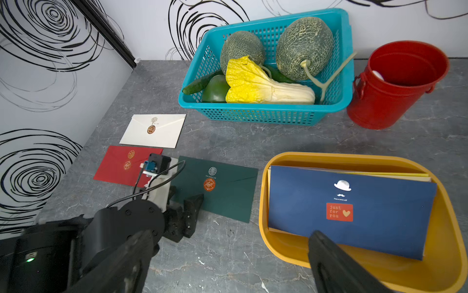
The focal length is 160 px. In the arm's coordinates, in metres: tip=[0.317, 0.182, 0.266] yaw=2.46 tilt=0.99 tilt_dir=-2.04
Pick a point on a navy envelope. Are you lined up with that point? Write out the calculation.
Navy envelope: at (354, 192)
Spot straight below the gripper: (266, 241)
Offset right in the picture ≈ 0.140 m
Offset up in the picture ≈ 0.063 m
Picture right, in the arm's axes = (cos(yaw), sin(yaw)) = (cos(2.46), sin(2.46)) = (-0.777, 0.630)
Picture up, in the arm's axes = (-sin(yaw), cos(yaw)) = (-0.630, -0.777)
Move = offset right · picture right + offset up · picture up = 0.140 · (-0.777, 0.630) + 0.063 · (-0.630, -0.777) = (-0.148, 0.039) m
New position = tip + move = (0.317, 0.182) + (-0.148, 0.039) = (0.169, 0.221) m
Length of the move = √((-0.148)² + 0.039²) = 0.153 m
Lined up (within 0.02 m)? 0.153 ≥ 0.02, so no
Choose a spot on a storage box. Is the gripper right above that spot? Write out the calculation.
Storage box: at (283, 245)
Spot straight below the gripper: (266, 241)
Offset right in the picture ≈ 0.023 m
Offset up in the picture ≈ -0.007 m
Picture right, in the arm's axes = (cos(yaw), sin(yaw)) = (cos(2.46), sin(2.46)) = (-0.777, 0.630)
Picture up, in the arm's axes = (-sin(yaw), cos(yaw)) = (-0.630, -0.777)
Move = offset right · picture right + offset up · picture up = 0.023 · (-0.777, 0.630) + (-0.007) · (-0.630, -0.777) = (-0.013, 0.020) m
New position = tip + move = (0.317, 0.182) + (-0.013, 0.020) = (0.304, 0.202) m
Length of the move = √((-0.013)² + 0.020²) = 0.024 m
Lined up (within 0.02 m)? 0.024 ≥ 0.02, so no
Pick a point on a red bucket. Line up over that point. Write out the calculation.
Red bucket: at (379, 106)
Spot straight below the gripper: (266, 241)
Offset right in the picture ≈ 0.217 m
Offset up in the picture ≈ 0.197 m
Picture right, in the arm's axes = (cos(yaw), sin(yaw)) = (cos(2.46), sin(2.46)) = (-0.777, 0.630)
Picture up, in the arm's axes = (-sin(yaw), cos(yaw)) = (-0.630, -0.777)
Move = offset right · picture right + offset up · picture up = 0.217 · (-0.777, 0.630) + 0.197 · (-0.630, -0.777) = (-0.293, -0.016) m
New position = tip + move = (0.317, 0.182) + (-0.293, -0.016) = (0.024, 0.166) m
Length of the move = √((-0.293)² + (-0.016)²) = 0.293 m
Lined up before moving (within 0.02 m)? 0.293 ≥ 0.02, so no
